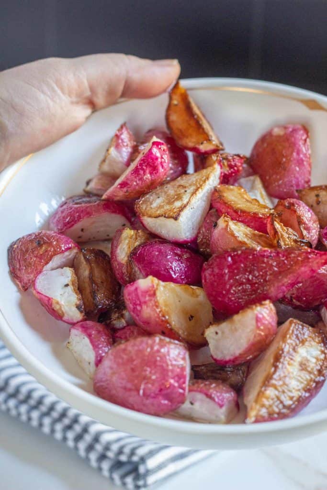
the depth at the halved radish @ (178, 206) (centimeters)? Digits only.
33.6

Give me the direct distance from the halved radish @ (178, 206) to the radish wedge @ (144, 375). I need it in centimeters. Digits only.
7.7

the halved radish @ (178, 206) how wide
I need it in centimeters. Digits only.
2.2

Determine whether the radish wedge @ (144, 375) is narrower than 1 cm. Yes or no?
No.

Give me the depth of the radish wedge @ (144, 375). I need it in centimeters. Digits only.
28.4

